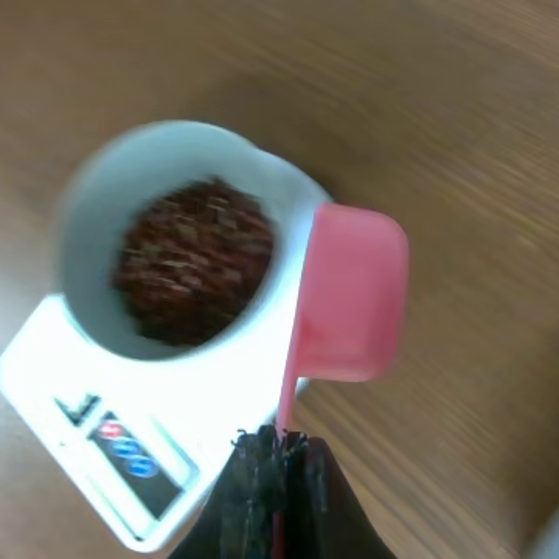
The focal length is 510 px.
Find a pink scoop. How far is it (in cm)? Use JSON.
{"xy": [353, 280], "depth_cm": 11.3}
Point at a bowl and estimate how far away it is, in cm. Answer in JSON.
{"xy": [170, 154], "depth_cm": 26.9}
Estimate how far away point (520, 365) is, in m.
0.273
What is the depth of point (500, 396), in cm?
27.1
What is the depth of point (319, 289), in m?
0.112
